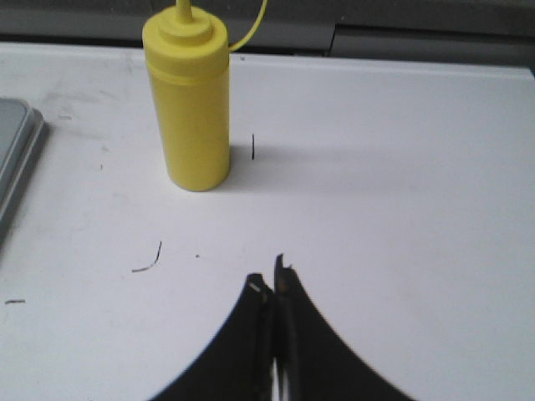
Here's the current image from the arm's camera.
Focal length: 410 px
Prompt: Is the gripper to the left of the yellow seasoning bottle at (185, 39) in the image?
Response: no

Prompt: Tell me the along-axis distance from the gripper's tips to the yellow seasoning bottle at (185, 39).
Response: approx. 20.2 centimetres

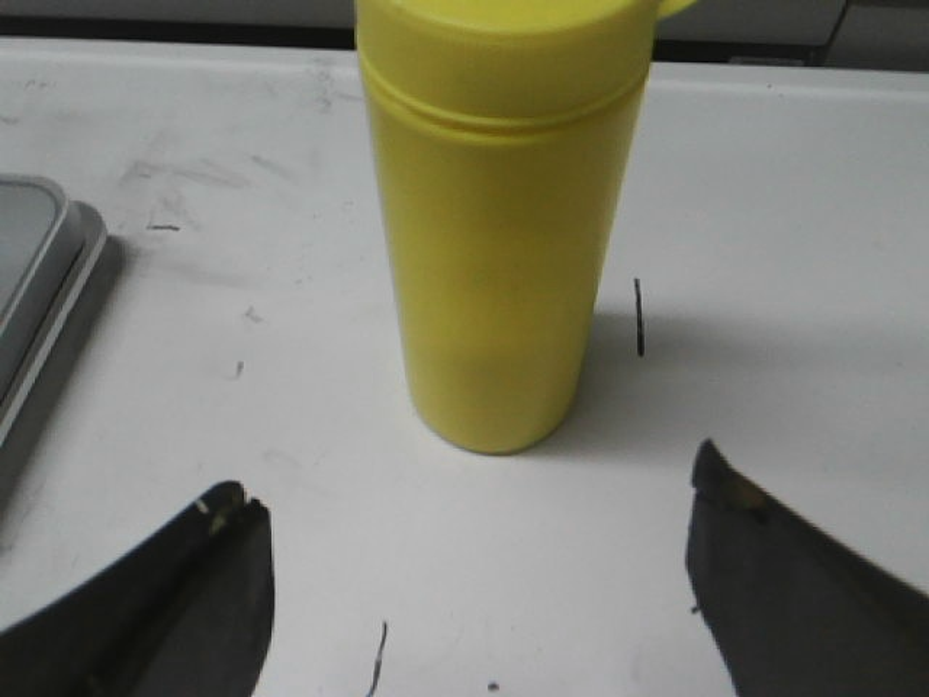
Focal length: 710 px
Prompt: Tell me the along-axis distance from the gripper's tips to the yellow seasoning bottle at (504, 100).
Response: approx. 4.3 centimetres

